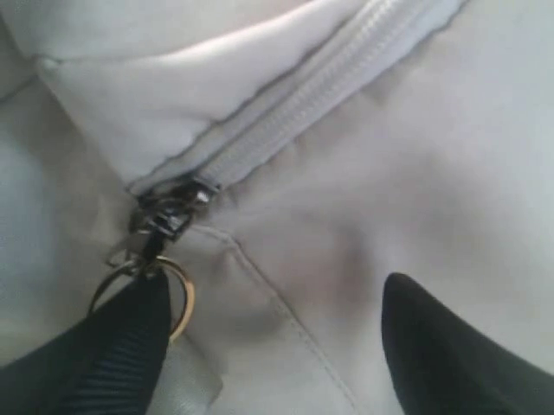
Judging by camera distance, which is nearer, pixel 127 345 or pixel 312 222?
pixel 127 345

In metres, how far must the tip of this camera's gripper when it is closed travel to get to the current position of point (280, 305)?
0.020

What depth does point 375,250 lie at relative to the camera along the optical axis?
14.1 cm

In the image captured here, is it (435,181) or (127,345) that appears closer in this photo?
(127,345)

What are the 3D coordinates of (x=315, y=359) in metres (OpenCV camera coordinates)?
(0.013, 0.055, 0.140)

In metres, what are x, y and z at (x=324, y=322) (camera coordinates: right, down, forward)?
(0.016, 0.044, 0.141)

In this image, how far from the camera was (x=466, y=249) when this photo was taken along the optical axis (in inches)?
5.42

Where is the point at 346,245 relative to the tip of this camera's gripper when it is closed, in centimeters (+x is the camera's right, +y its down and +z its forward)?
(2.4, -1.3, 2.1)

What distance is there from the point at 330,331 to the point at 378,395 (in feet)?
0.084

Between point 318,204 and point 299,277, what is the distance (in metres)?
0.025

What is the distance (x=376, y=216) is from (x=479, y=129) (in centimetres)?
4.3

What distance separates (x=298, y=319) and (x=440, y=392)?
0.067 m

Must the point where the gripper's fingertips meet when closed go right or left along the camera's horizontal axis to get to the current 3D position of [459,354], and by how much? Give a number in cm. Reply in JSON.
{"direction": "right", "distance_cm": 3.4}

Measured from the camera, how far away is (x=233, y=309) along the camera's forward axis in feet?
0.454

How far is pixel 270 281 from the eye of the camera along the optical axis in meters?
0.139

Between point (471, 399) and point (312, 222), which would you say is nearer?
point (471, 399)

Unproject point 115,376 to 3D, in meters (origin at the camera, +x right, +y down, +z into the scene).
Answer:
(-0.028, 0.033, 0.075)

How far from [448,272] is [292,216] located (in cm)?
5.3

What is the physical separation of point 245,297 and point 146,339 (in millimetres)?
50

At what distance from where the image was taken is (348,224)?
0.141 m

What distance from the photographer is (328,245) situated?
0.142 metres

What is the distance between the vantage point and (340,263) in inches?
5.57

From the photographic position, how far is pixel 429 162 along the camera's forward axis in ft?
0.452

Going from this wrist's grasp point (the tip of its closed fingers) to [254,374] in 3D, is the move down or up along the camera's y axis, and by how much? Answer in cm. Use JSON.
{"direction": "down", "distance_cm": 2.9}

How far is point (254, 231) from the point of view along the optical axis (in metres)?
0.140
